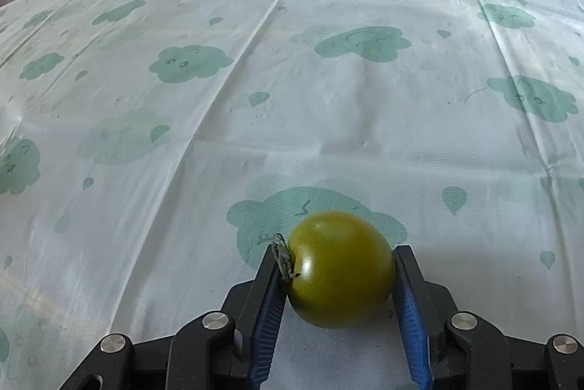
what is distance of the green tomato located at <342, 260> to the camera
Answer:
96 mm
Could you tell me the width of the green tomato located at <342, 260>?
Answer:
30 mm
